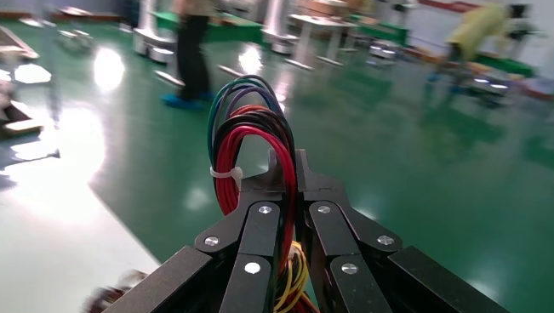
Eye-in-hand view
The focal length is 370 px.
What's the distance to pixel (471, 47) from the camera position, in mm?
4946 mm from the camera.
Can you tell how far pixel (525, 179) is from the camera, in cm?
It's 308.4 cm away.
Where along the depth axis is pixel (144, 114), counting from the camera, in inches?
Depth: 119.4 in.
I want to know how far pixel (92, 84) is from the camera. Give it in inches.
Roughly 134.8 in from the viewpoint.
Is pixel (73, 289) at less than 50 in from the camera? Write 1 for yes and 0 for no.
1
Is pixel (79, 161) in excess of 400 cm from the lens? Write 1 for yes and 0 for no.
0
